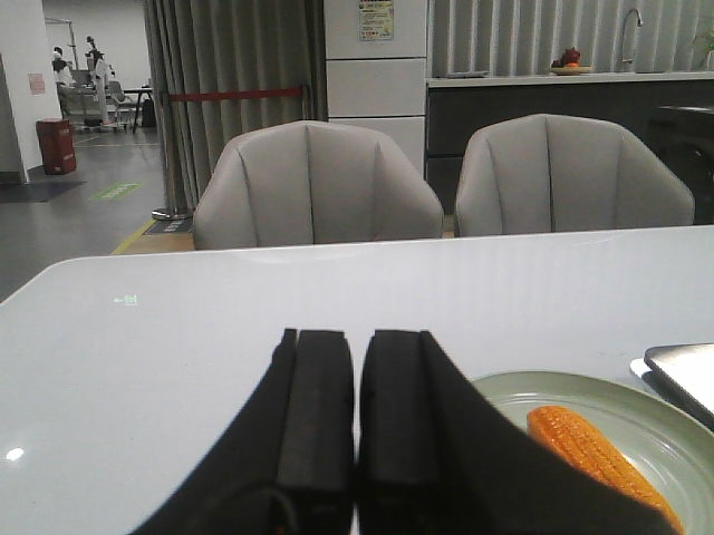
depth order pixel (522, 258) vs pixel (517, 448) - farther	Pixel (522, 258).
range to pixel (270, 350)	0.556m.
Euclidean distance pixel (399, 270) to pixel (522, 258)	0.187m.
nearer item, pixel (659, 484) vs pixel (399, 270)	Pixel (659, 484).
pixel (220, 506) distance to camera	0.065m.
estimated 3D distance, pixel (150, 389) to pixel (270, 350)	0.118m.
pixel (150, 389) distance to camera	0.495m.
